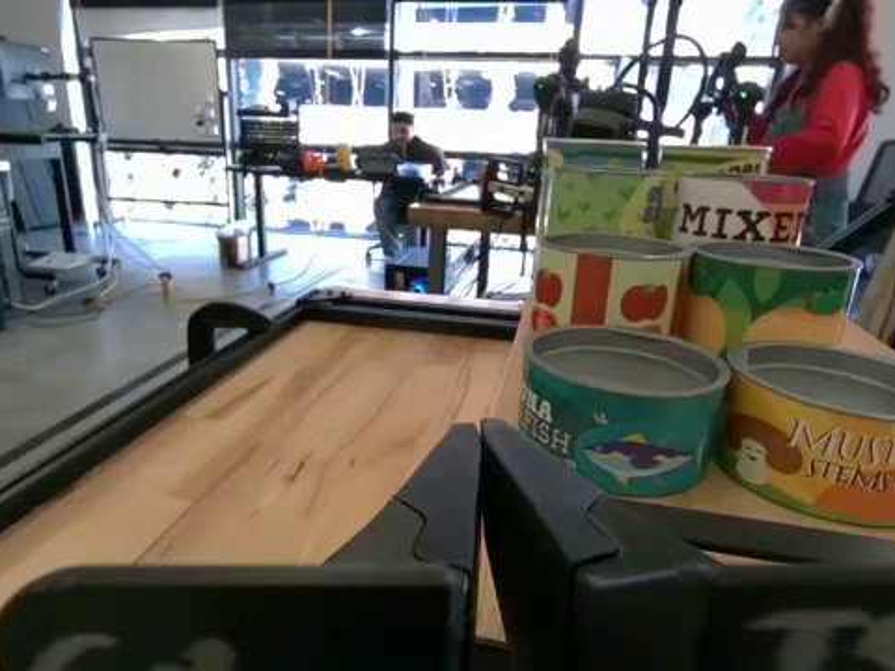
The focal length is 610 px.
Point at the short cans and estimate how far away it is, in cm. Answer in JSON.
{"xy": [621, 405], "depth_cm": 17.7}
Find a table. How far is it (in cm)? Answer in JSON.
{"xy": [358, 420], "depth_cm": 53.9}
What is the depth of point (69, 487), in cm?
43.3
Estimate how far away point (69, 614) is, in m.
0.036
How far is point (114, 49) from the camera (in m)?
4.017
